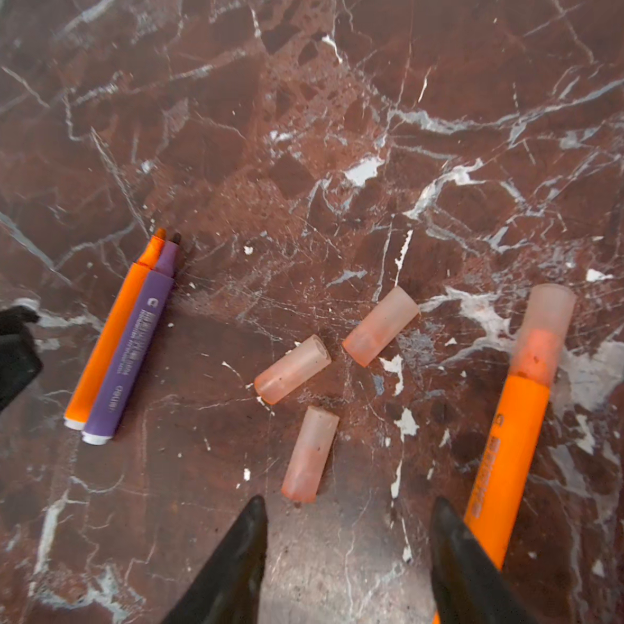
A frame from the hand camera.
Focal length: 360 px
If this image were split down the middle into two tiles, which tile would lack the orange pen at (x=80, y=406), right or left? right
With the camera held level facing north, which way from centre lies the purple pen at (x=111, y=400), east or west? west
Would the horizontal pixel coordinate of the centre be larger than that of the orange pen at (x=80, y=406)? yes
